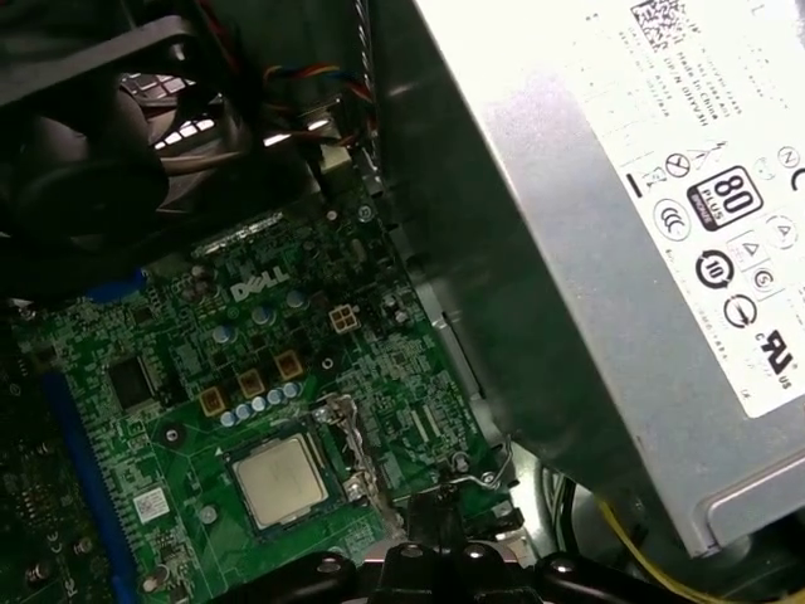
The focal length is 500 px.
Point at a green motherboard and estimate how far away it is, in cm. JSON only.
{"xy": [267, 397], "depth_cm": 21.9}
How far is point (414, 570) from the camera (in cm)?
10.0
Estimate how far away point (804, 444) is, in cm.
8.3
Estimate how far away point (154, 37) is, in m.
0.089
